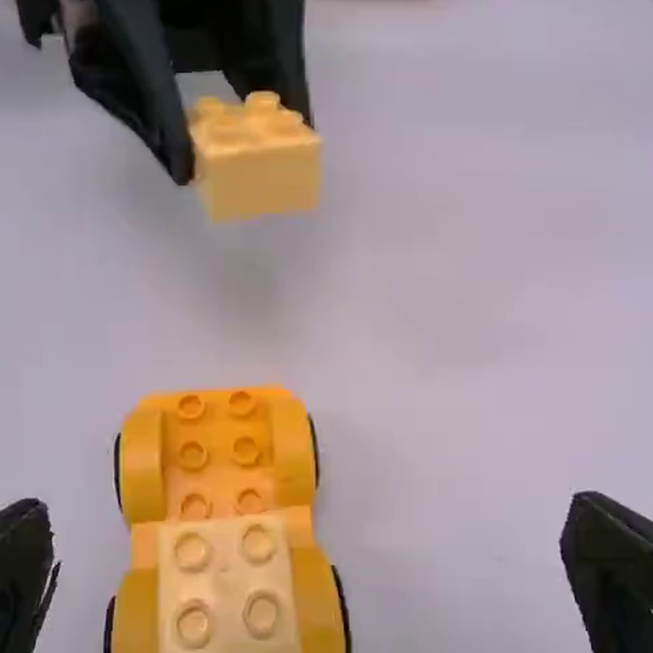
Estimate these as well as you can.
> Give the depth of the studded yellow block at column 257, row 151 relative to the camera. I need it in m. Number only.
0.138
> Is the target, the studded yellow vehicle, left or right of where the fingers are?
left
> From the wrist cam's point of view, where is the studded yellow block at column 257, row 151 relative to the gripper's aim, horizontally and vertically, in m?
left by 0.014; up by 0.053
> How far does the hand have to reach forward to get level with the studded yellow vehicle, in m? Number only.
0.022
